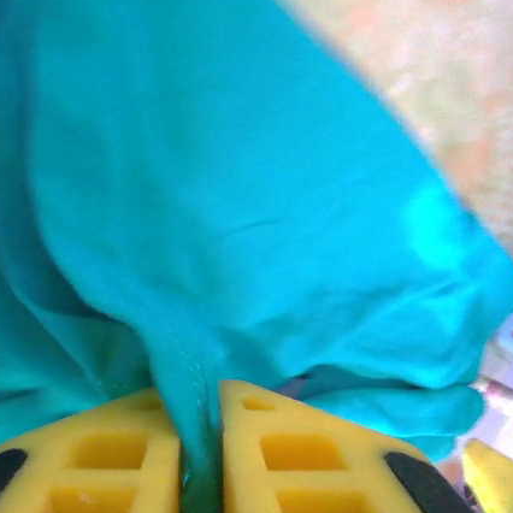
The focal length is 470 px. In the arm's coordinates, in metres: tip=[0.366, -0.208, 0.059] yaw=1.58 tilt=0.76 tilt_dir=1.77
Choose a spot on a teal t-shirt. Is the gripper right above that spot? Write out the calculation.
Teal t-shirt: pixel (102, 181)
Where the gripper would land: (116, 311)
Gap right in the image ~ 0.004 m
Gap up in the image ~ 0.030 m
Image right, in the arm's axes = (cos(yaw), sin(yaw)) = (cos(1.58), sin(1.58)) = (-0.009, 1.000)
Image up, in the arm's axes = (-sin(yaw), cos(yaw)) = (-1.000, -0.009)
Move = gap right * image right + gap up * image up = 0.004 * (-0.009, 1.000) + 0.030 * (-1.000, -0.009) = (-0.030, 0.004) m
Goal = tip + move = (0.366, -0.208) + (-0.030, 0.004) = (0.336, -0.204) m
Length of the move = sqrt((-0.030)**2 + 0.004**2) = 0.030 m
Lined up (within 0.02 m)? 0.030 >= 0.02, so no
